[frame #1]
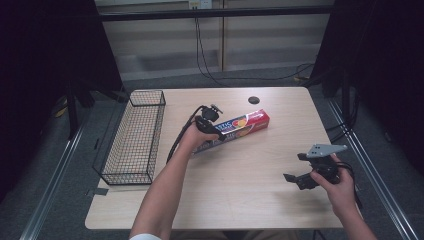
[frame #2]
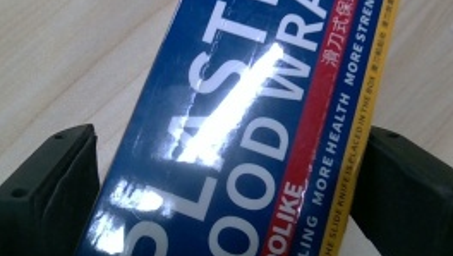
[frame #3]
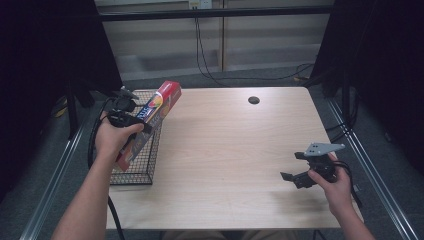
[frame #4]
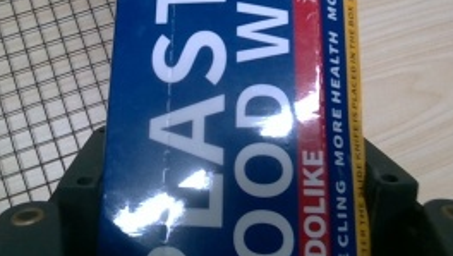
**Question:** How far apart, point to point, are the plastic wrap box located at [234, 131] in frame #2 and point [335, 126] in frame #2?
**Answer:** 22 mm

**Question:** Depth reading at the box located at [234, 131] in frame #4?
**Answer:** 73 mm

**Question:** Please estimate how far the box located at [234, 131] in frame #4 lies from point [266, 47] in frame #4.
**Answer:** 19 mm

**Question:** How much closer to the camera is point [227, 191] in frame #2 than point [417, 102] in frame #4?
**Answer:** 214 mm

